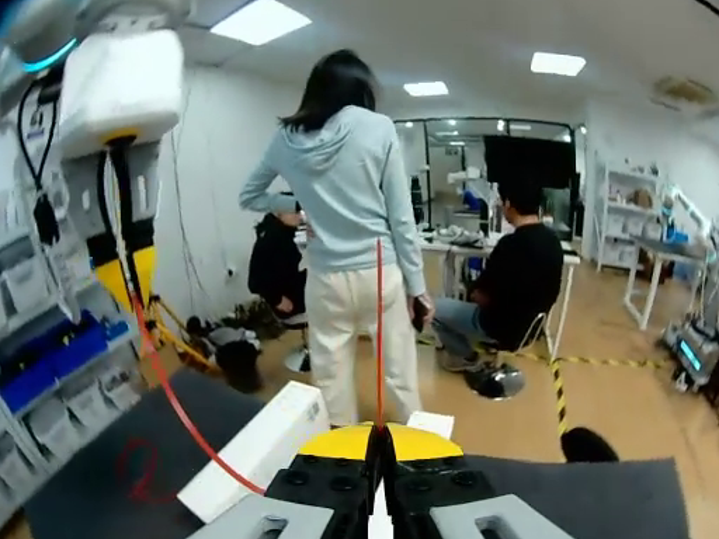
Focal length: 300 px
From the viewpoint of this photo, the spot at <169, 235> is two hundred thirteen centimetres away.
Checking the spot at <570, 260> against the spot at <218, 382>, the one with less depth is the spot at <218, 382>.
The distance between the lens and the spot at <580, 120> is three hundred sixty-five centimetres.
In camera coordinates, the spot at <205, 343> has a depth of one hundred eighty-nine centimetres.
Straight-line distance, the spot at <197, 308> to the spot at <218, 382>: two hundred fifteen centimetres.
